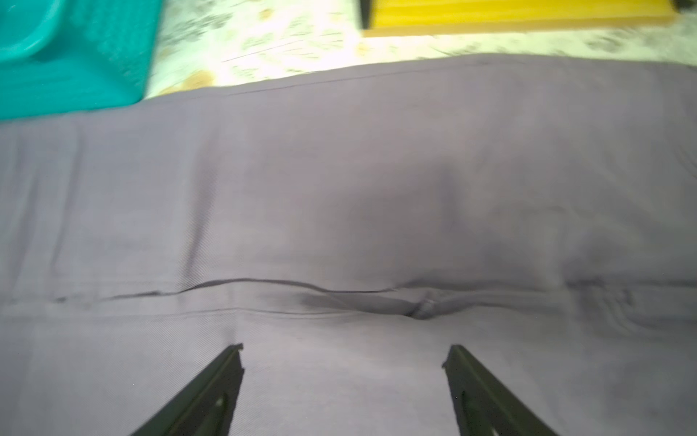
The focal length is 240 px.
Quick one: depth of the surface at 403,186? Measure in meters.
Answer:
0.227
Estimate how far from the lens the surface at 441,30 is. Measure in meters.
Answer:
0.255
How far away does the surface at 544,223 sit from the point where this was shot? Measure in meters.
Answer:
0.200
I want to know how far the surface at 368,238 is from the camera. Measure in meters.
Answer:
0.221
